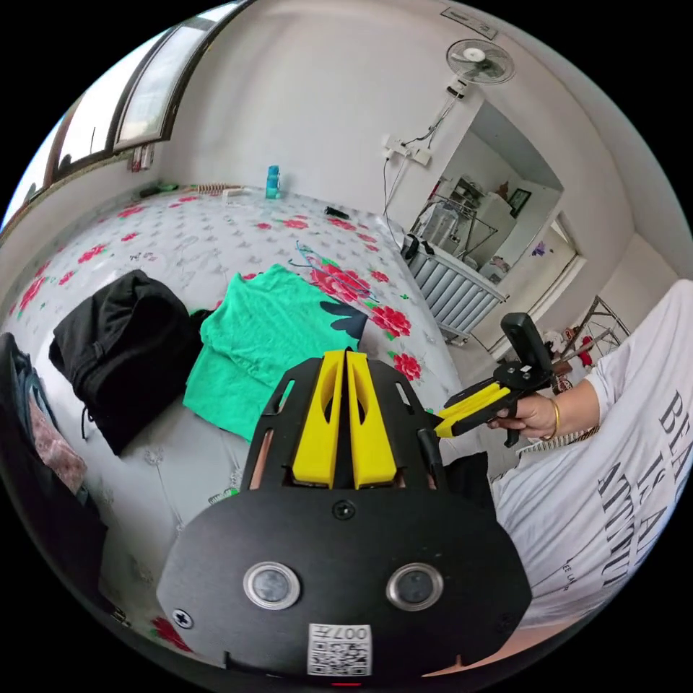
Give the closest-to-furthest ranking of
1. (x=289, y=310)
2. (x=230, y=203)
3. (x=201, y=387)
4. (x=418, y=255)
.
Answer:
(x=201, y=387) → (x=289, y=310) → (x=230, y=203) → (x=418, y=255)

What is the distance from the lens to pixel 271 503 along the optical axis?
45 mm

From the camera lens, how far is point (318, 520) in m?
0.043

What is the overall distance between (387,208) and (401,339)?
3.212 ft

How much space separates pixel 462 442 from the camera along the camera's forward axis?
288 millimetres

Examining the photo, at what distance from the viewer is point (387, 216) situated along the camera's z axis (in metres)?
1.001

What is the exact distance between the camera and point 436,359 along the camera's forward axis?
1.350ft

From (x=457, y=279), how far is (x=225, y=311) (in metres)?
1.360

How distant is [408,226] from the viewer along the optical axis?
40.83 inches

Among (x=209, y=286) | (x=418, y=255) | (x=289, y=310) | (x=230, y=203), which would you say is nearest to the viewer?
(x=289, y=310)

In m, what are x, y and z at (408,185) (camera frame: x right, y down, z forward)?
(0.325, -0.921, 0.859)

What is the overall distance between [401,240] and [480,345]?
1.690m

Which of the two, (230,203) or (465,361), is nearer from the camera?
(230,203)

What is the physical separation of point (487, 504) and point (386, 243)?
1.007m

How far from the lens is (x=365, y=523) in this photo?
0.139ft

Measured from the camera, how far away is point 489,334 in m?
1.960

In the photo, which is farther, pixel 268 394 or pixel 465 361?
pixel 465 361

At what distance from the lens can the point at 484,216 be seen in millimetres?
2642

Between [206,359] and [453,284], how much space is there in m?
1.412

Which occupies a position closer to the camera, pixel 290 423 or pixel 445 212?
pixel 290 423

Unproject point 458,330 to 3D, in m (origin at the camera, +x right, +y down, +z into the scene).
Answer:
(0.912, -0.186, 1.548)

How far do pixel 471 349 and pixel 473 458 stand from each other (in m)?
1.951

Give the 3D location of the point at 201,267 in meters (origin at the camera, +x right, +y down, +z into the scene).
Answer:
(-0.324, -0.188, 0.349)
